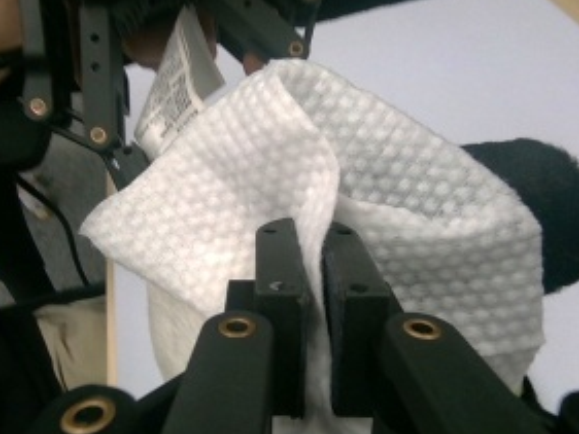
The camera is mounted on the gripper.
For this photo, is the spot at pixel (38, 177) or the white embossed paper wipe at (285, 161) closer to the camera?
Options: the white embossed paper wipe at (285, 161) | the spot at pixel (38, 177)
the white embossed paper wipe at (285, 161)
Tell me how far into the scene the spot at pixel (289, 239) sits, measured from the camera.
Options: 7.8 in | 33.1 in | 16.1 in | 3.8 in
3.8 in
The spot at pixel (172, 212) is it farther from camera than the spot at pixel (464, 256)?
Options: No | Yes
Yes
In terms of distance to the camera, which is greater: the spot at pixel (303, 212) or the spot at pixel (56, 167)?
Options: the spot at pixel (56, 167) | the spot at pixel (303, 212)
the spot at pixel (56, 167)
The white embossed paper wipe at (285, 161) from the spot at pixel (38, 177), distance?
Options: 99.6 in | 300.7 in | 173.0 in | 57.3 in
57.3 in
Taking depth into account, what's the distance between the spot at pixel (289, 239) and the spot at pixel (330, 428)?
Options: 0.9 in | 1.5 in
1.5 in
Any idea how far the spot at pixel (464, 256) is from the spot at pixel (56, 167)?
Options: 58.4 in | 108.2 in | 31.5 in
58.4 in
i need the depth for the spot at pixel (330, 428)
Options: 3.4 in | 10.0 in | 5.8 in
3.4 in
